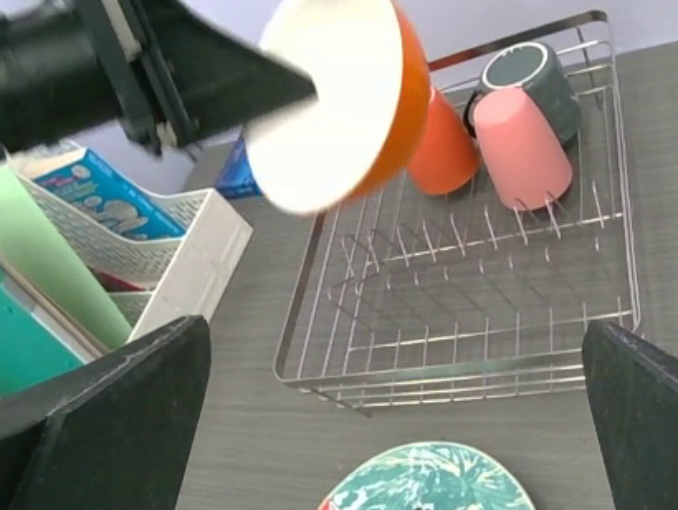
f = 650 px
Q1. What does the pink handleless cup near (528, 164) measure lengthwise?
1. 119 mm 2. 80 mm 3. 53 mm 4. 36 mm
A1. 1. 119 mm

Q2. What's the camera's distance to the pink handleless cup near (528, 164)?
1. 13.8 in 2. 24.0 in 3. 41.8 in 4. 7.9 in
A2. 2. 24.0 in

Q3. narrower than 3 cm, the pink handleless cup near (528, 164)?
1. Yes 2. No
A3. 2. No

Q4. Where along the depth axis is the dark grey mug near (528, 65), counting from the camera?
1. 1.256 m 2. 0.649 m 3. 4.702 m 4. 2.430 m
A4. 2. 0.649 m

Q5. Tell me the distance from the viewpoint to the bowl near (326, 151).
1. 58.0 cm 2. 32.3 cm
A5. 2. 32.3 cm

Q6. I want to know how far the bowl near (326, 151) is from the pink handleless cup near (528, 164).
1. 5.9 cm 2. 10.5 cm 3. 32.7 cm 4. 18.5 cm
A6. 3. 32.7 cm

